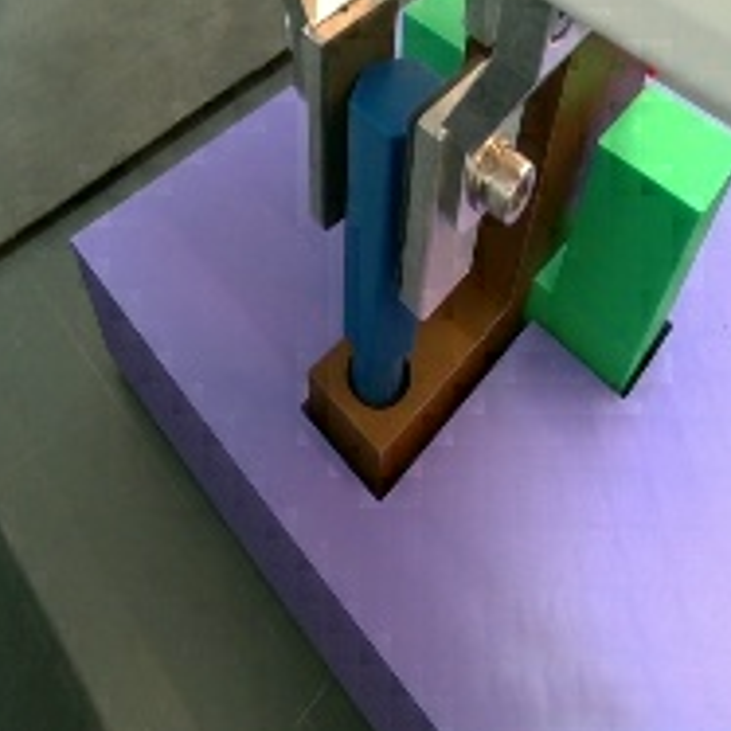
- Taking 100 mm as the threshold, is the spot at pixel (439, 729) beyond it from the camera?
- yes
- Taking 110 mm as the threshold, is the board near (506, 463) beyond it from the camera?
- yes
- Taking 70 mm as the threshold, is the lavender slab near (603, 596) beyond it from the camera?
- yes
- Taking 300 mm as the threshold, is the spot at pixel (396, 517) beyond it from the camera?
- no
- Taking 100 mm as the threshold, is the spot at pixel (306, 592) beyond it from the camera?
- yes
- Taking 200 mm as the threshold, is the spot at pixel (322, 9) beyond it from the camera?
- no
